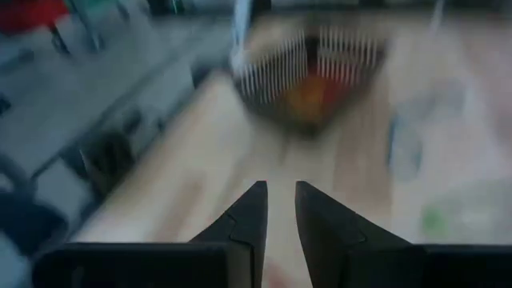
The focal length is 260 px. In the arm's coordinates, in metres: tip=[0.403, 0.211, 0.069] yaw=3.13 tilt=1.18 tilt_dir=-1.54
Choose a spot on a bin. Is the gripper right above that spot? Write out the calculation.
Bin: pixel (309, 88)
Going straight down, the gripper lands at: (287, 270)
Gap right in the picture ~ 0.041 m
Gap up in the picture ~ 0.199 m
Picture right, in the arm's axes = (cos(yaw), sin(yaw)) = (cos(3.13), sin(3.13)) = (-1.000, 0.012)
Picture up, in the arm's axes = (-sin(yaw), cos(yaw)) = (-0.012, -1.000)
Move = gap right * picture right + gap up * picture up = 0.041 * (-1.000, 0.012) + 0.199 * (-0.012, -1.000) = (-0.043, -0.199) m
Goal = tip + move = (0.403, 0.211) + (-0.043, -0.199) = (0.360, 0.012) m
Distance to move = sqrt((-0.043)**2 + (-0.199)**2) = 0.204 m
Lined up (within 0.02 m)? 0.204 >= 0.02, so no
